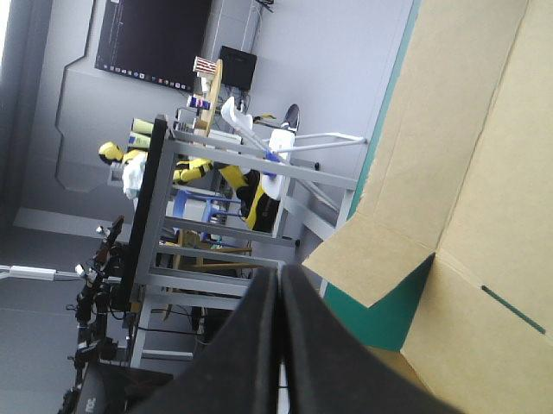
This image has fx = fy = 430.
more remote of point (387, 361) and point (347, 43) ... point (347, 43)
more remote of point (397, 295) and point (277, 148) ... point (277, 148)
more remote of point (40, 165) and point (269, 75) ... point (40, 165)
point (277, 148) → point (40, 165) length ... 417cm
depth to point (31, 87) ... 510cm
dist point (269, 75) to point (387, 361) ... 446cm
